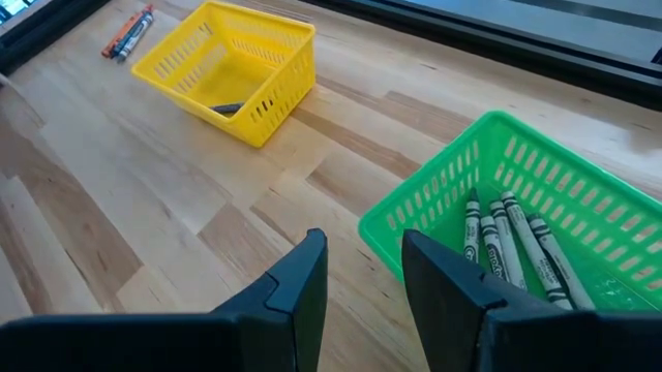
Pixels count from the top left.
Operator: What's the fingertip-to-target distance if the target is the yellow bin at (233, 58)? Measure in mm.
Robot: 336
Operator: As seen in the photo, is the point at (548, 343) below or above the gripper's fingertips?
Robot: below
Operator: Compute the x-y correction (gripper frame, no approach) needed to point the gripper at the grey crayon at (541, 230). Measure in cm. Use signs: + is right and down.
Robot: (11.4, 4.2)
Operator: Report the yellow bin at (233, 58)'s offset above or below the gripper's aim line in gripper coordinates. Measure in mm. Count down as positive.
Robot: -58
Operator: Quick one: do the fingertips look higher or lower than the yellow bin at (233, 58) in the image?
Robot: lower
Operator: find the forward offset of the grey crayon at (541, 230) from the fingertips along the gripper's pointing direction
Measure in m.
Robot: 0.086
